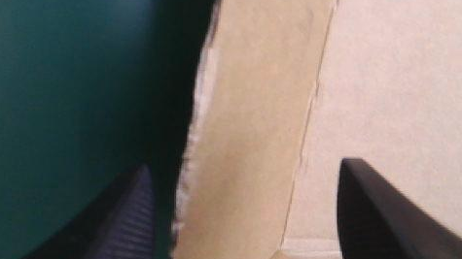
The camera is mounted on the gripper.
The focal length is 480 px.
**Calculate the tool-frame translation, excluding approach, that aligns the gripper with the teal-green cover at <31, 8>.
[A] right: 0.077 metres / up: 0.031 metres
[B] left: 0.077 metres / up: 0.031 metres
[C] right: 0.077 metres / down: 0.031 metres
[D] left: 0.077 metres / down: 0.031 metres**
[B] left: 0.077 metres / up: 0.031 metres

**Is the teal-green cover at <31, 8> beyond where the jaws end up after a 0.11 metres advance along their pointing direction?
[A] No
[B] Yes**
[A] No

